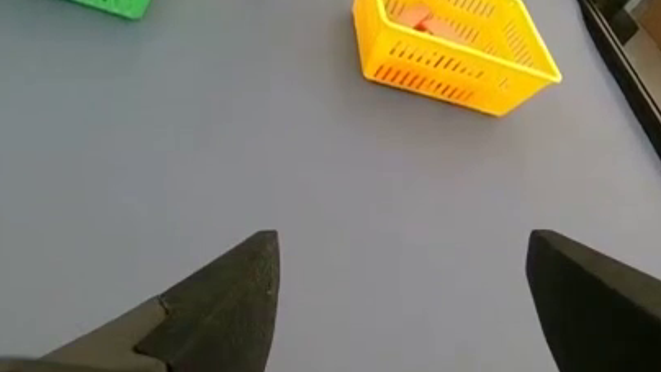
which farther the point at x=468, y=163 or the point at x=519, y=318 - The point at x=468, y=163
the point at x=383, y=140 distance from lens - 13.6 inches
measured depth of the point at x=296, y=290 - 10.0 inches
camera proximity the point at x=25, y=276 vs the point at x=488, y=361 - The point at x=25, y=276
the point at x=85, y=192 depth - 9.6 inches
